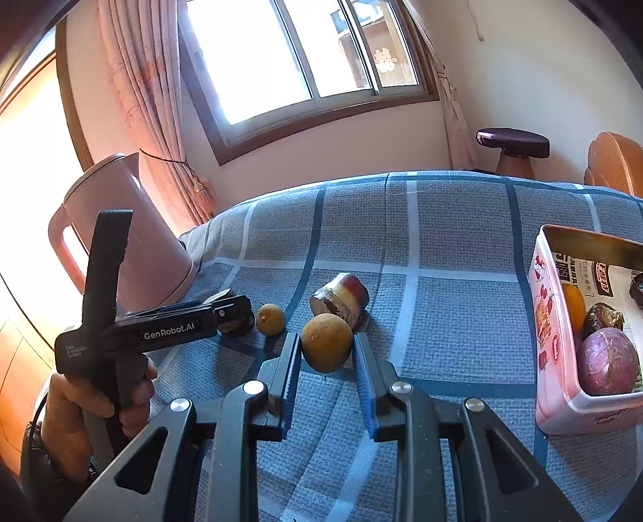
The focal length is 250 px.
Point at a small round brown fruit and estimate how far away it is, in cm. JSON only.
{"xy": [326, 336], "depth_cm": 11.3}
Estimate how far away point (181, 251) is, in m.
0.331
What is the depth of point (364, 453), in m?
0.112
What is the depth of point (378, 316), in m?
0.190
